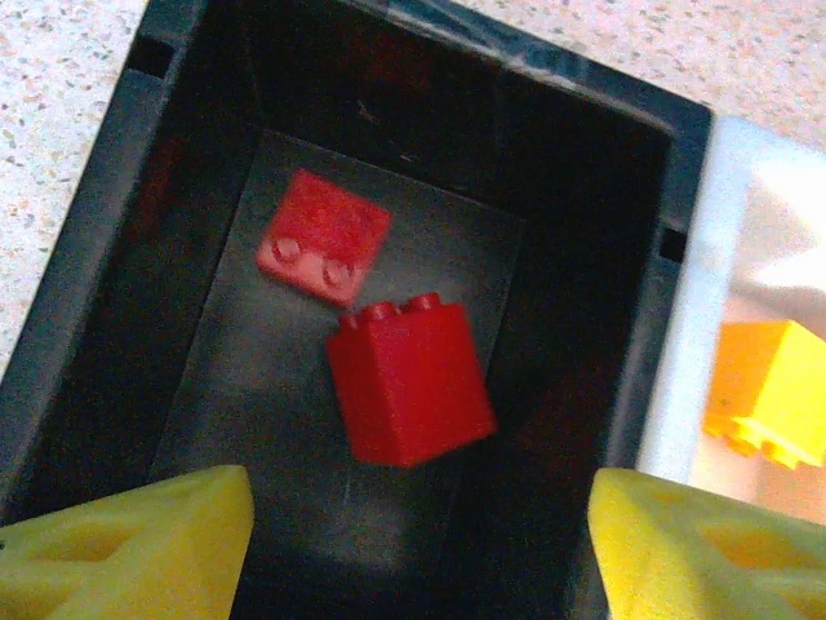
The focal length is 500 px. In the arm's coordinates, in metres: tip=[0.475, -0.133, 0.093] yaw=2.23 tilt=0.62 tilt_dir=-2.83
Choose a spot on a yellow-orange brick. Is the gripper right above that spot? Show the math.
Yellow-orange brick: at (762, 394)
Spot straight below the gripper: (382, 452)
Error right in the image ≈ 0.127 m
Error up in the image ≈ 0.013 m
Image right, in the arm's axes = (cos(yaw), sin(yaw)) = (cos(2.23), sin(2.23)) = (-0.612, 0.790)
Image up, in the arm's axes = (-sin(yaw), cos(yaw)) = (-0.790, -0.612)
Move = error right × image right + error up × image up = 0.127 × (-0.612, 0.790) + 0.013 × (-0.790, -0.612) = (-0.088, 0.092) m
New position = tip + move = (0.475, -0.133) + (-0.088, 0.092) = (0.387, -0.041) m
Length of the move = √((-0.088)² + 0.092²) = 0.127 m
Lined up (within 0.02 m)? 0.127 ≥ 0.02, so no
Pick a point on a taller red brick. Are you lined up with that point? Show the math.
Taller red brick: at (407, 381)
Spot straight below the gripper: (382, 452)
Error right in the image ≈ 0.005 m
Error up in the image ≈ 0.019 m
Image right, in the arm's axes = (cos(yaw), sin(yaw)) = (cos(2.23), sin(2.23)) = (-0.612, 0.790)
Image up, in the arm's axes = (-sin(yaw), cos(yaw)) = (-0.790, -0.612)
Move = error right × image right + error up × image up = 0.005 × (-0.612, 0.790) + 0.019 × (-0.790, -0.612) = (-0.018, -0.008) m
New position = tip + move = (0.475, -0.133) + (-0.018, -0.008) = (0.457, -0.141) m
Length of the move = √((-0.018)² + (-0.008)²) = 0.01970 m
Lined up (within 0.02 m)? 0.01970 < 0.02, so yes
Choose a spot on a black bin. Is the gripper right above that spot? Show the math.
Black bin: at (90, 258)
Spot straight below the gripper: (382, 452)
Error right in the image ≈ -0.059 m
Error up in the image ≈ 0.042 m
Image right, in the arm's axes = (cos(yaw), sin(yaw)) = (cos(2.23), sin(2.23)) = (-0.612, 0.790)
Image up, in the arm's axes = (-sin(yaw), cos(yaw)) = (-0.790, -0.612)
Move = error right × image right + error up × image up = -0.059 × (-0.612, 0.790) + 0.042 × (-0.790, -0.612) = (0.003, -0.072) m
New position = tip + move = (0.475, -0.133) + (0.003, -0.072) = (0.478, -0.205) m
Length of the move = √(0.003² + (-0.072)²) = 0.072 m
Lined up (within 0.02 m)? 0.072 ≥ 0.02, so no
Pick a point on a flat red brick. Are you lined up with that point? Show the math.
Flat red brick: at (323, 239)
Spot straight below the gripper: (382, 452)
Error right in the image ≈ -0.017 m
Error up in the image ≈ 0.061 m
Image right, in the arm's axes = (cos(yaw), sin(yaw)) = (cos(2.23), sin(2.23)) = (-0.612, 0.790)
Image up, in the arm's axes = (-sin(yaw), cos(yaw)) = (-0.790, -0.612)
Move = error right × image right + error up × image up = -0.017 × (-0.612, 0.790) + 0.061 × (-0.790, -0.612) = (-0.038, -0.051) m
New position = tip + move = (0.475, -0.133) + (-0.038, -0.051) = (0.437, -0.184) m
Length of the move = √((-0.038)² + (-0.051)²) = 0.064 m
Lined up (within 0.02 m)? 0.064 ≥ 0.02, so no
